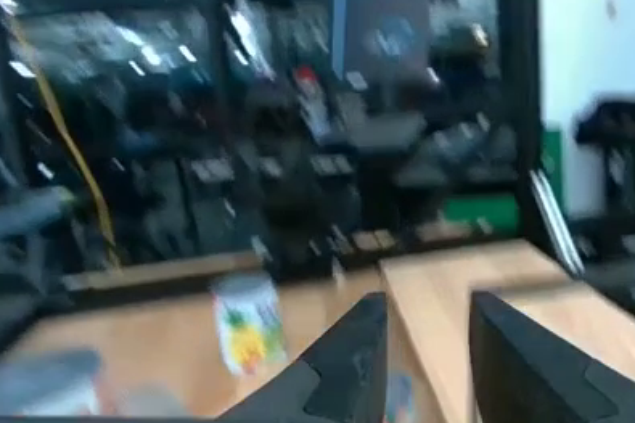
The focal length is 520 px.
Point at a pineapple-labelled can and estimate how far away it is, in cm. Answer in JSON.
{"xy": [249, 328], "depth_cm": 52.0}
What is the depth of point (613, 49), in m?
2.849
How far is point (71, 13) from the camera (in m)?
2.618
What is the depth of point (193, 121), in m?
2.886
